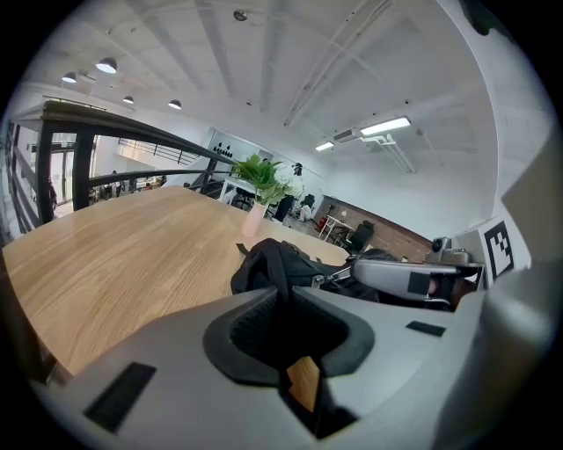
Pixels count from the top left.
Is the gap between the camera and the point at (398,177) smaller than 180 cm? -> No.
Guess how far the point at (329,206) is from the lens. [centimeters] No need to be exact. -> 512 cm.
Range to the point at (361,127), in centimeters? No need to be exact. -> 233 cm.
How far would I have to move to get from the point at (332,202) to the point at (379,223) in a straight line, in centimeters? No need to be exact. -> 229 cm.
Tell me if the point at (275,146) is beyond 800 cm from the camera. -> No.
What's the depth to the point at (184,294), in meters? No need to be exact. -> 0.18 m.
